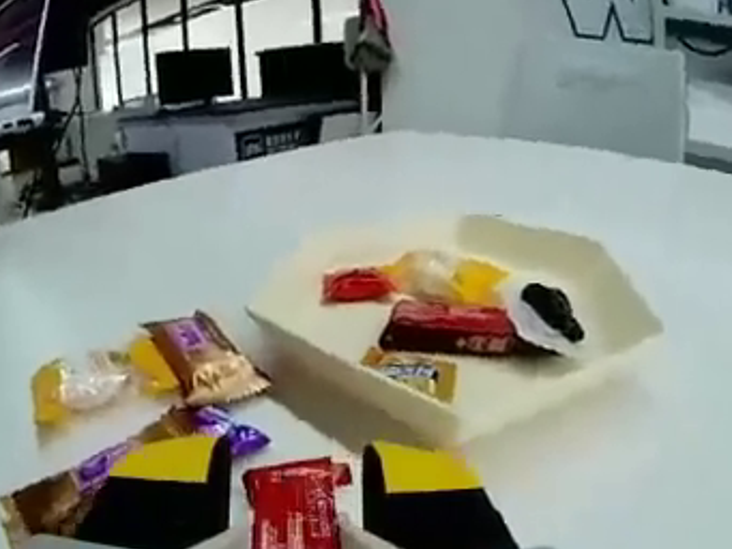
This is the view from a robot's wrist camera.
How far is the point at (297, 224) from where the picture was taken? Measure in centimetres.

About 42.2 centimetres

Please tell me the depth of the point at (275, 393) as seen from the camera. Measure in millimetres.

About 198 millimetres

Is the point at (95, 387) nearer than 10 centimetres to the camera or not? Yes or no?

No

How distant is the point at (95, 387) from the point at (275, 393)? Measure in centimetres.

About 8.3 centimetres

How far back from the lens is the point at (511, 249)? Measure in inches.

About 12.1 inches

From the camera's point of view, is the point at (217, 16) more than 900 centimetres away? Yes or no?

No

